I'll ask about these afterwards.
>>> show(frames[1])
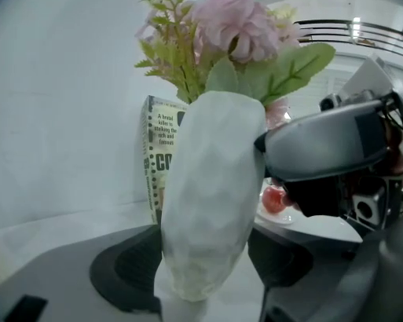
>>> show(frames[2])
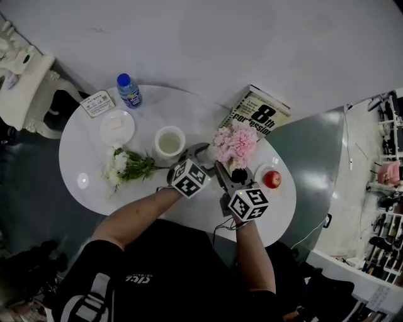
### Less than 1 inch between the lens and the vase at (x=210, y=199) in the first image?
No

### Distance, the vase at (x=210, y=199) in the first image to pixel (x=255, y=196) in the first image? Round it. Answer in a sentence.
A string stretched from the vase at (x=210, y=199) in the first image to pixel (x=255, y=196) in the first image would measure 1 inch.

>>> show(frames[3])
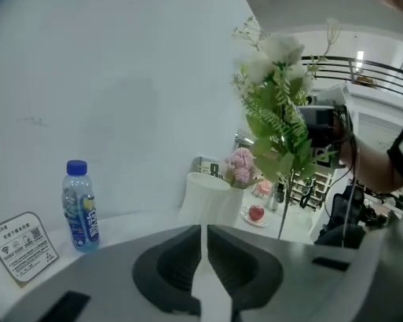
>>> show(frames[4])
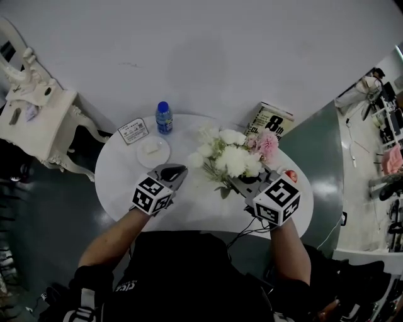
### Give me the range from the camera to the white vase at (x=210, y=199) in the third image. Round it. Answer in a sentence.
The camera sees the white vase at (x=210, y=199) in the third image at a depth of 7 inches.

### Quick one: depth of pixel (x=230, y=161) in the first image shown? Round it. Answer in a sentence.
From where the picture was taken, pixel (x=230, y=161) in the first image shown is about 2 inches away.

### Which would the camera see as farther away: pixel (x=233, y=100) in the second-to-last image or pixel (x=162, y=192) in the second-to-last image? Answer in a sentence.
Of pixel (x=233, y=100) in the second-to-last image and pixel (x=162, y=192) in the second-to-last image, the one sitting further away is pixel (x=233, y=100) in the second-to-last image.

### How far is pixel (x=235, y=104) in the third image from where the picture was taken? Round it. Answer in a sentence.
The camera depth at pixel (x=235, y=104) in the third image is 23 inches.

